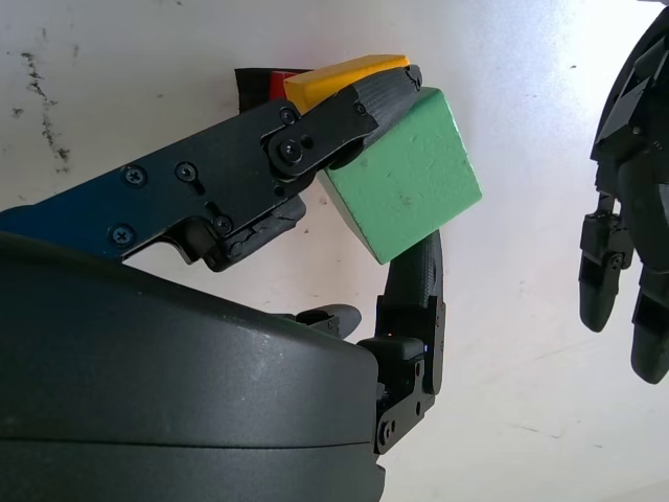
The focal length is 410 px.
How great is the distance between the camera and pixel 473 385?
0.429m

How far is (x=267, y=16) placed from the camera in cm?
23.8

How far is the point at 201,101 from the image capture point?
0.247m

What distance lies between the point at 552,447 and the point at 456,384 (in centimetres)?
21.6

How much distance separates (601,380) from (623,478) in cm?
24.7

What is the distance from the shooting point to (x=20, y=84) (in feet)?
0.711

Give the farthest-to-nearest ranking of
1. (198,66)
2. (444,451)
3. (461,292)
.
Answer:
(444,451) > (461,292) > (198,66)

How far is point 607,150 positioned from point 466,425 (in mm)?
344

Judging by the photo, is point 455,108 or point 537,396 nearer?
point 455,108

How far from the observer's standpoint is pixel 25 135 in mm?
227

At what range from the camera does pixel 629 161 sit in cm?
20.1

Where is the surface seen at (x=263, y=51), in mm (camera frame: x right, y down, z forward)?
(-48, -120, 246)

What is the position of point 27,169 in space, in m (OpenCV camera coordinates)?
(-0.181, -0.047, 0.234)

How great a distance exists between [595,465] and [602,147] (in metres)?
0.551

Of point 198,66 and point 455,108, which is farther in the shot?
point 455,108

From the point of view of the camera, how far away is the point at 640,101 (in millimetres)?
196

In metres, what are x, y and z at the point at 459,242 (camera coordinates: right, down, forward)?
(0.098, -0.009, 0.347)

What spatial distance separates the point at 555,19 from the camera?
0.289 metres

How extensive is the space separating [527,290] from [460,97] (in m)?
0.200

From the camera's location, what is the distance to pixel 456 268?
35.8cm

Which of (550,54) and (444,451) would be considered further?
(444,451)

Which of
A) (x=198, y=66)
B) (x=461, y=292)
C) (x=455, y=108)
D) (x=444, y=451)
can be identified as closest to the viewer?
(x=198, y=66)
